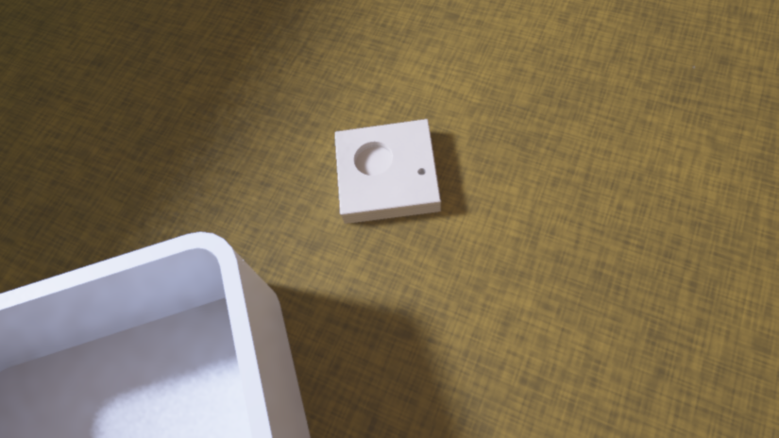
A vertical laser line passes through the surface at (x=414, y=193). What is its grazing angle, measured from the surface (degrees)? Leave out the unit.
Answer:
90
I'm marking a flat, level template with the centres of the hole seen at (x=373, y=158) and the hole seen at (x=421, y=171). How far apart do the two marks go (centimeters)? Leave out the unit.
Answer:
3.2
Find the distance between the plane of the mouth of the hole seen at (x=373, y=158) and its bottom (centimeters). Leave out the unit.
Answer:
0.7
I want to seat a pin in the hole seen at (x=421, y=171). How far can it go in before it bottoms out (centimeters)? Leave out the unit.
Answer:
0.5
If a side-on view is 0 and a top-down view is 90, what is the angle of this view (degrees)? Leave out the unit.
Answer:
66
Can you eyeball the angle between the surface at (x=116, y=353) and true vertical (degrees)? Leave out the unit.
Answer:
90
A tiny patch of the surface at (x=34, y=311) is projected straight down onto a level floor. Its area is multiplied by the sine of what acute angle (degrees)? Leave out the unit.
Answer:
0
